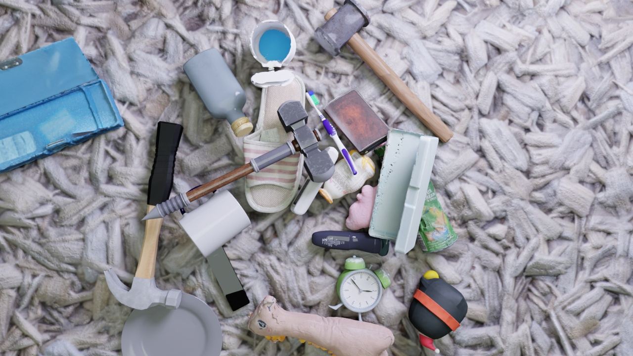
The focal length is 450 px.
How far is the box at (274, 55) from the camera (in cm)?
77.1
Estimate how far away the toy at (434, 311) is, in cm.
82.9
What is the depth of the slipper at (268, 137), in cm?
82.1
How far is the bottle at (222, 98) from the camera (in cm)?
79.4
